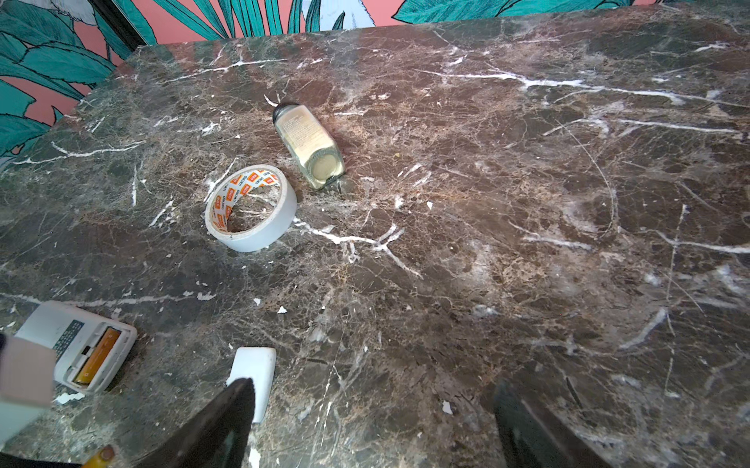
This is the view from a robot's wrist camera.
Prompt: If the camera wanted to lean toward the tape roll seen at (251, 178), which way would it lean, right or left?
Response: left

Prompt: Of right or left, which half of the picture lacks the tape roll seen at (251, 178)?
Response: right

